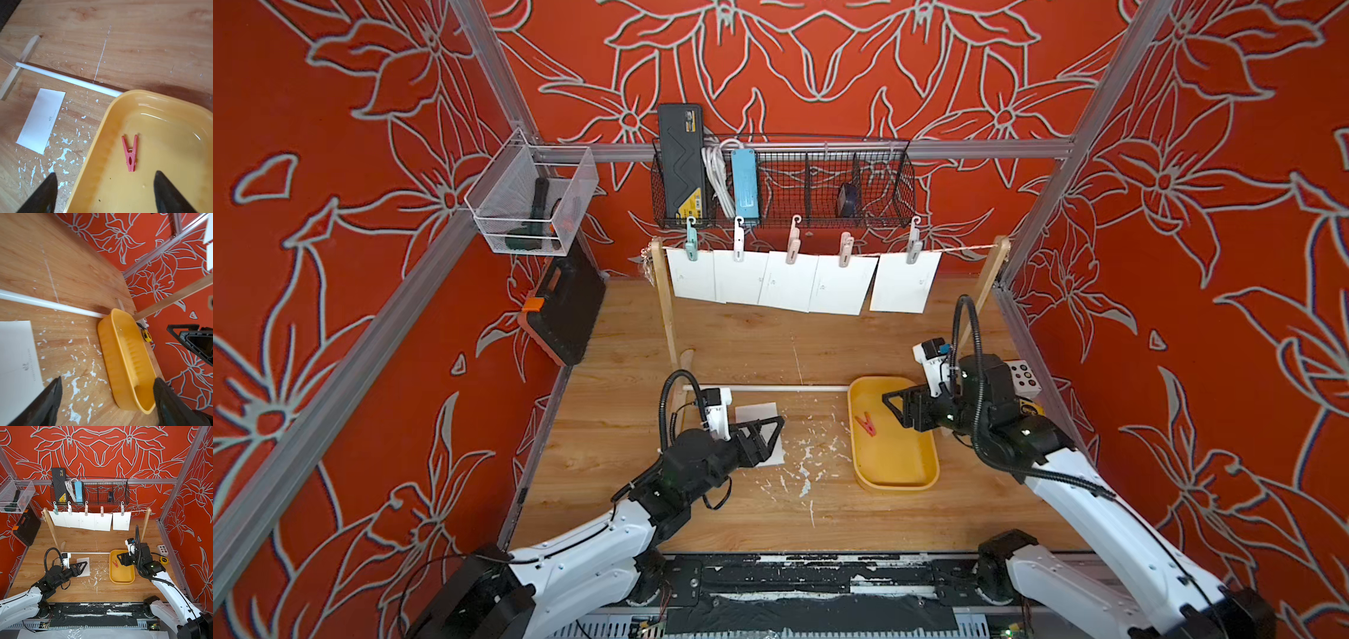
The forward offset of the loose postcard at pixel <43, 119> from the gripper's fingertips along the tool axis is 237 millimetres.
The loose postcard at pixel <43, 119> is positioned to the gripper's left.
